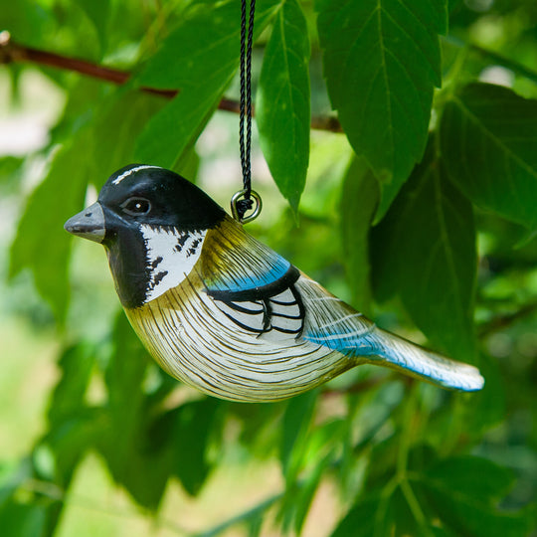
Operator: How long is the bird figurine in actual size?
1. 2.2 cm
2. 9.5 cm
3. 19.6 cm
4. 4.6 cm
Robot: 2
Operator: Hey, which is nearer the camera, the green leaf @ (72, 187) or the bird figurine?
1. the green leaf
2. the bird figurine
Robot: 2
